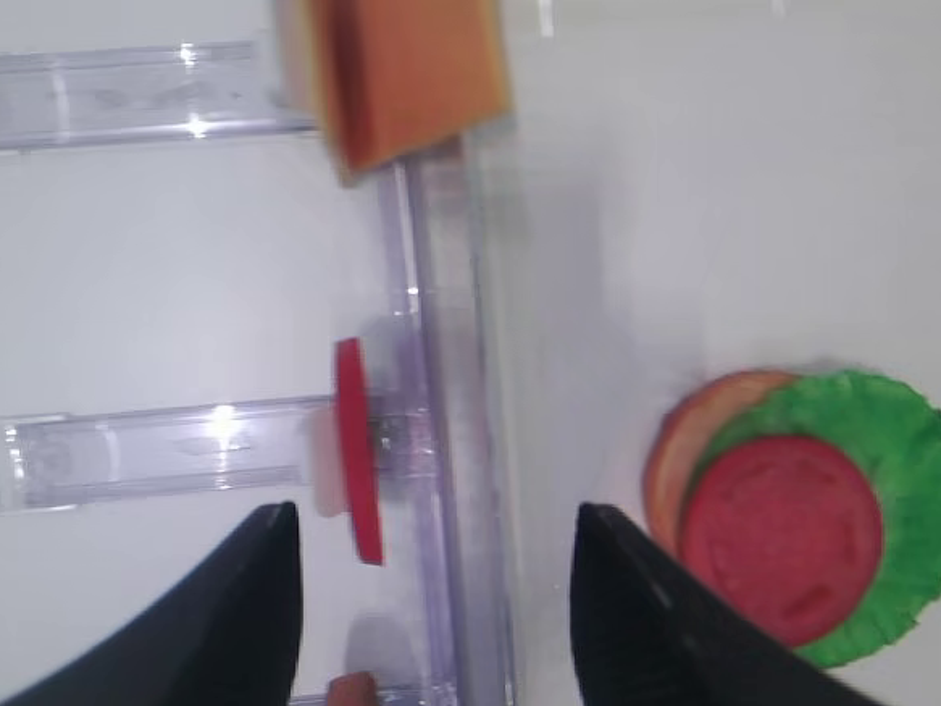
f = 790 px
**Question:** In this wrist-cam shot, is the tomato slice at pixel column 780, row 521 on the left or the right side of the fingers?
**Answer:** Right

**Question:** Robot self-check: advance 7.4 cm in gripper direction; still short of the tomato slice at pixel column 780, row 521? Answer yes or no.
**Answer:** Yes

